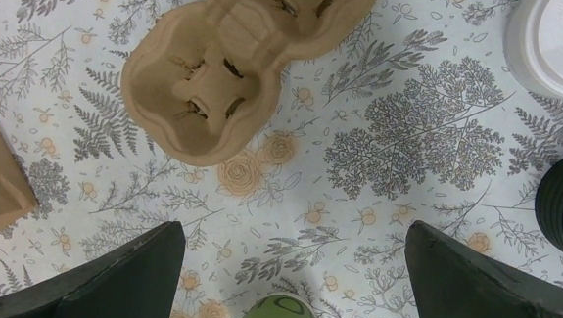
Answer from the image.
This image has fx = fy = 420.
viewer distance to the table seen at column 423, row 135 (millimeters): 348
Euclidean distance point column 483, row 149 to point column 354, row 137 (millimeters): 104
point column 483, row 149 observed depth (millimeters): 339
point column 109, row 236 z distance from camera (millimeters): 415
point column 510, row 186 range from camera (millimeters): 337
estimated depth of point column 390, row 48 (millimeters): 348
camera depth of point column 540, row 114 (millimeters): 328
